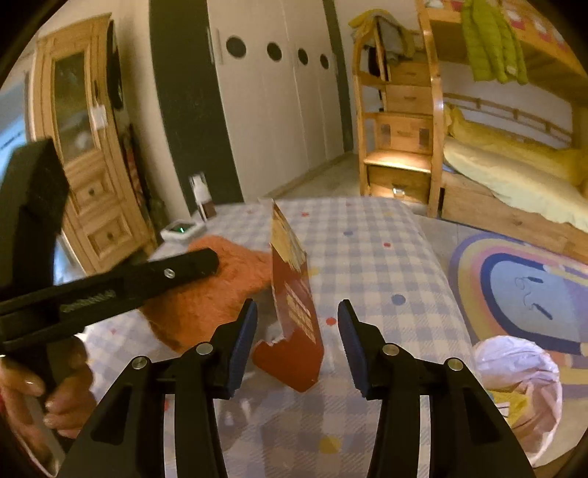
Is point (435, 186) less than 20 inches from the camera? Yes or no? -> no
Relative to the camera, is point (479, 194) nearer than the table near (371, 235)? Yes or no? -> no
Along the viewing direction, how far away is point (482, 294)? Roughly is fine. -> 25 inches
For this image, determine the depth of point (378, 232). Roughly is fine. -> 12 inches
How far from the camera would you say point (323, 142) is? Roughly is fine. -> 77 inches
